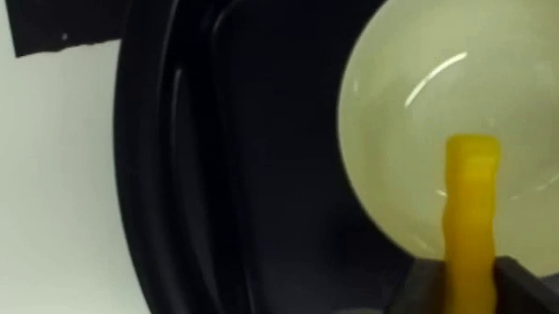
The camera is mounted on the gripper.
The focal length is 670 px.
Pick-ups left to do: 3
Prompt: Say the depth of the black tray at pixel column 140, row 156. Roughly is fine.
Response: Around 192 millimetres.

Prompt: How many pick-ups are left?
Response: There are 3 pick-ups left.

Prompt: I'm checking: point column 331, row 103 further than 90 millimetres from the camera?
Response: yes

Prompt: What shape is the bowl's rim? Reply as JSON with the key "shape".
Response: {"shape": "round"}

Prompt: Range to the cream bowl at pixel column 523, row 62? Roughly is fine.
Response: It's about 194 millimetres away.

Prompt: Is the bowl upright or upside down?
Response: The bowl is upright.

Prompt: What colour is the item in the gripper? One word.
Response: Yellow

